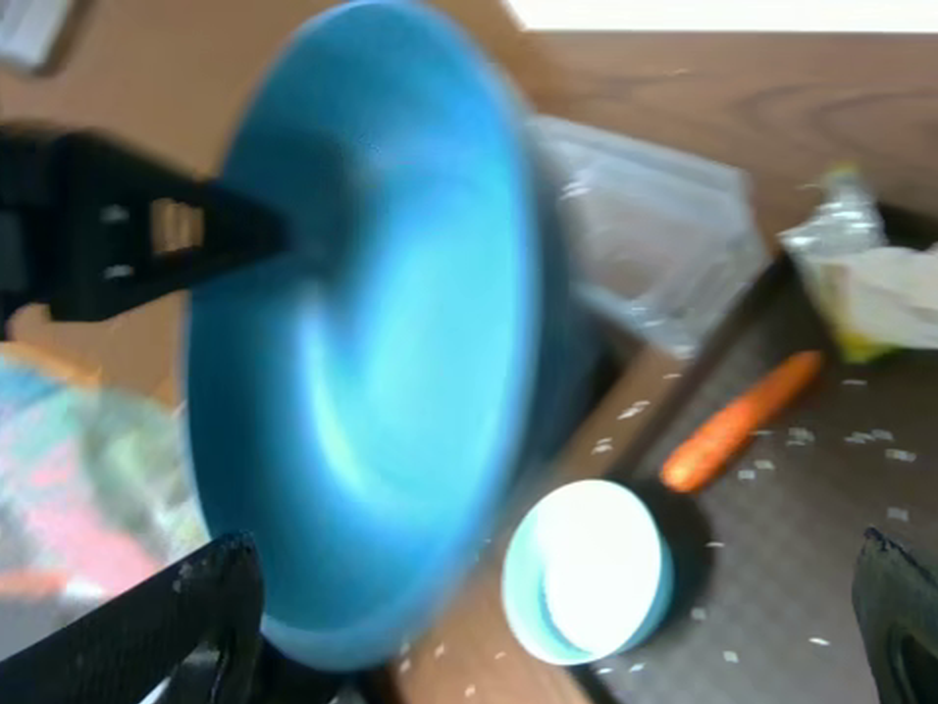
Q: Would you say the bowl located at x=589, y=565 is left or right of the gripper? Answer in a sentence.
A: To line up with the bowl located at x=589, y=565, the gripper must shift right.
Q: Along the approach direction, how far must the gripper still advance to reach the bowl located at x=589, y=565, in centimeters? Answer in a sentence.
A: The fingertips would draw level with the bowl located at x=589, y=565 after a forward move of 27.5 centimeters.
